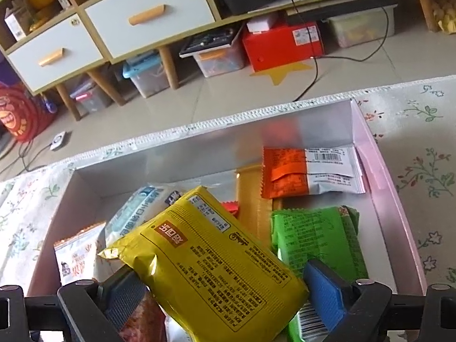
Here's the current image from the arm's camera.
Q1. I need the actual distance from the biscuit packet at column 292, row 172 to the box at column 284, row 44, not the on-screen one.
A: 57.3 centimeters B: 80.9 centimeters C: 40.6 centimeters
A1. B

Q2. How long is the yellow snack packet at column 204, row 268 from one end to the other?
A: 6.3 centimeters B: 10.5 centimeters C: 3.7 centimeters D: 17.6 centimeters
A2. A

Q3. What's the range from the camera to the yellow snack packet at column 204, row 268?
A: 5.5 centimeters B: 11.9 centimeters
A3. B

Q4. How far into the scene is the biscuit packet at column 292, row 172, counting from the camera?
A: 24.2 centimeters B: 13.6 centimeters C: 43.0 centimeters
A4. A

